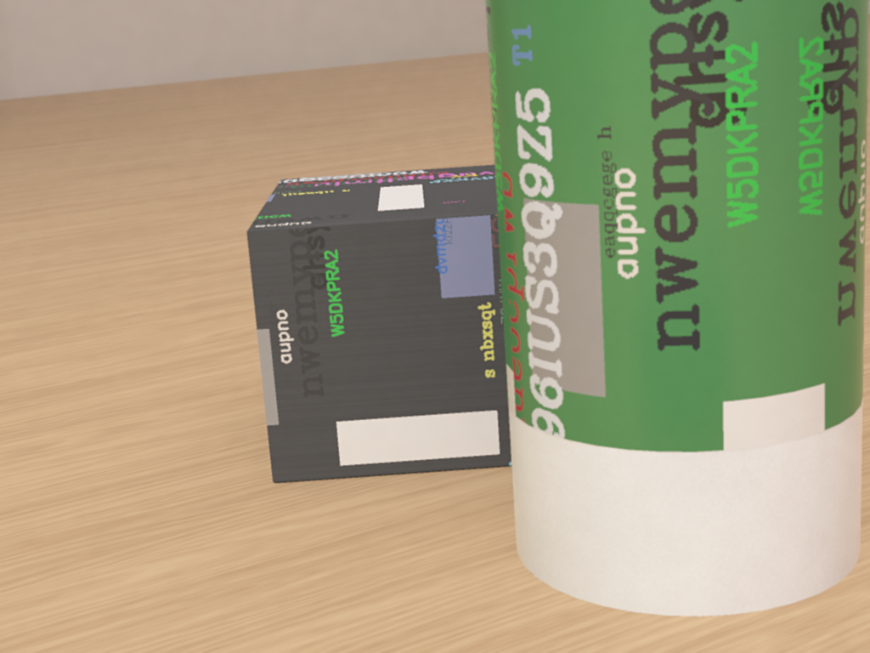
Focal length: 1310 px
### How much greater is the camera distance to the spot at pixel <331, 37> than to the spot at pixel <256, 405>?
By about 89.3 inches.

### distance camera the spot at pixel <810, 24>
10.8 inches, roughly.

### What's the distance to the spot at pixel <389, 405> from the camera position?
15.6 inches or so.

